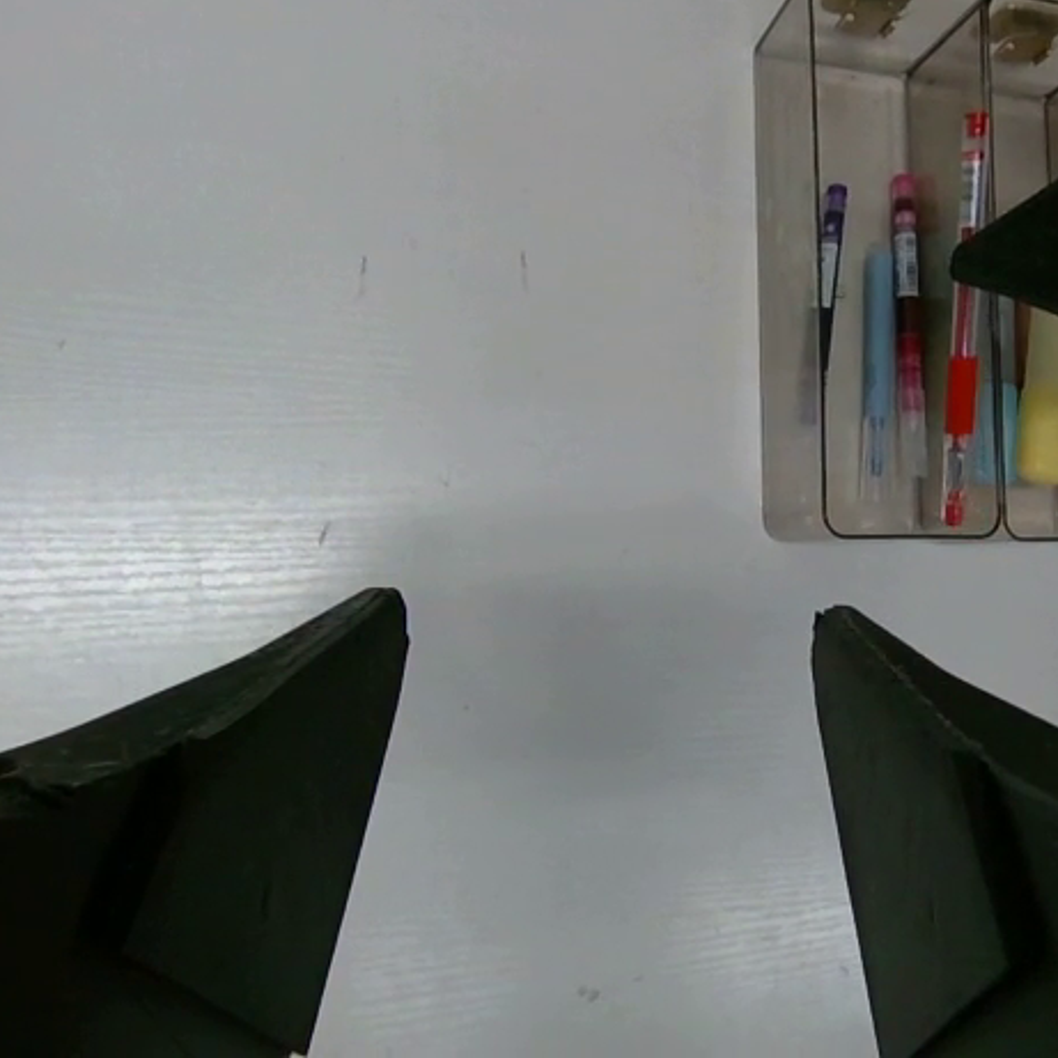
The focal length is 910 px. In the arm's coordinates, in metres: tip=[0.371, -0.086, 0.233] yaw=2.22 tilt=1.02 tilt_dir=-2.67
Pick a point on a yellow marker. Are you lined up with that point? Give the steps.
Yellow marker: at (1047, 405)
Spot straight below the gripper: (472, 615)
Offset right in the image: about 0.243 m
Offset up in the image: about 0.093 m
Image right, in the arm's axes = (cos(yaw), sin(yaw)) = (cos(2.22), sin(2.22)) = (-0.605, 0.797)
Image up, in the arm's axes = (-sin(yaw), cos(yaw)) = (-0.797, -0.605)
Move = offset right * image right + offset up * image up = 0.243 * (-0.605, 0.797) + 0.093 * (-0.797, -0.605) = (-0.221, 0.137) m
Goal = tip + move = (0.371, -0.086) + (-0.221, 0.137) = (0.150, 0.051) m
Distance to move = sqrt((-0.221)^2 + 0.137^2) = 0.260 m
Lined up (within 0.02 m)? 0.260 >= 0.02, so no
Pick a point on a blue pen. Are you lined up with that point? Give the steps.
Blue pen: at (882, 359)
Spot straight below the gripper: (472, 615)
Offset right in the image: about 0.176 m
Offset up in the image: about 0.115 m
Image right, in the arm's axes = (cos(yaw), sin(yaw)) = (cos(2.22), sin(2.22)) = (-0.605, 0.797)
Image up, in the arm's axes = (-sin(yaw), cos(yaw)) = (-0.797, -0.605)
Move = offset right * image right + offset up * image up = 0.176 * (-0.605, 0.797) + 0.115 * (-0.797, -0.605) = (-0.198, 0.071) m
Goal = tip + move = (0.371, -0.086) + (-0.198, 0.071) = (0.173, -0.015) m
Distance to move = sqrt((-0.198)^2 + 0.071^2) = 0.210 m
Lined up (within 0.02 m)? 0.210 >= 0.02, so no
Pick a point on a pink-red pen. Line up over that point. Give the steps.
Pink-red pen: at (905, 278)
Spot straight below the gripper: (472, 615)
Offset right in the image: about 0.187 m
Offset up in the image: about 0.152 m
Image right, in the arm's axes = (cos(yaw), sin(yaw)) = (cos(2.22), sin(2.22)) = (-0.605, 0.797)
Image up, in the arm's axes = (-sin(yaw), cos(yaw)) = (-0.797, -0.605)
Move = offset right * image right + offset up * image up = 0.187 * (-0.605, 0.797) + 0.152 * (-0.797, -0.605) = (-0.234, 0.057) m
Goal = tip + move = (0.371, -0.086) + (-0.234, 0.057) = (0.137, -0.029) m
Distance to move = sqrt((-0.234)^2 + 0.057^2) = 0.241 m
Lined up before moving (within 0.02 m)? 0.241 >= 0.02, so no
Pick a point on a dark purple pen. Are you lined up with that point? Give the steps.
Dark purple pen: at (829, 242)
Spot straight below the gripper: (472, 615)
Offset right in the image: about 0.154 m
Offset up in the image: about 0.170 m
Image right, in the arm's axes = (cos(yaw), sin(yaw)) = (cos(2.22), sin(2.22)) = (-0.605, 0.797)
Image up, in the arm's axes = (-sin(yaw), cos(yaw)) = (-0.797, -0.605)
Move = offset right * image right + offset up * image up = 0.154 * (-0.605, 0.797) + 0.170 * (-0.797, -0.605) = (-0.229, 0.020) m
Goal = tip + move = (0.371, -0.086) + (-0.229, 0.020) = (0.142, -0.066) m
Distance to move = sqrt((-0.229)^2 + 0.020^2) = 0.230 m
Lined up (within 0.02 m)? 0.230 >= 0.02, so no
